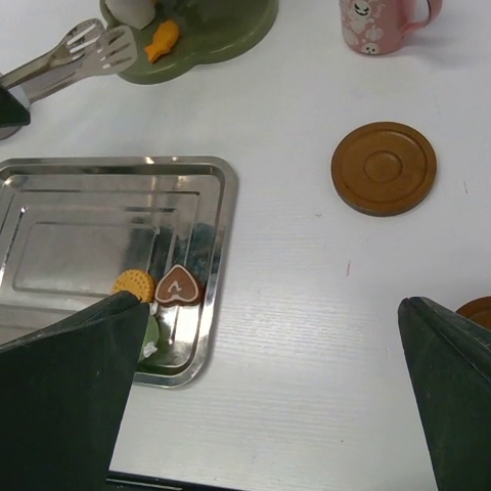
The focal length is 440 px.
Q: quick q: the brown coaster seen at [385, 161] or the brown heart sweet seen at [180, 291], which is smaller in real life?
A: The brown heart sweet.
Q: Toward the tray seen at [81, 219]: must the brown heart sweet shift left or right in the frame?
A: Left.
Q: Horizontally in the photo, is the path from the brown coaster seen at [385, 161] to the brown heart sweet to the right or to the left?
A: Left.
Q: left or right: which way does the orange cookie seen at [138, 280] go to reach the brown coaster seen at [385, 161]?
A: Right.
Q: To place the orange cookie at the brown coaster seen at [385, 161], would a person move it down or up in the picture?
A: Up.
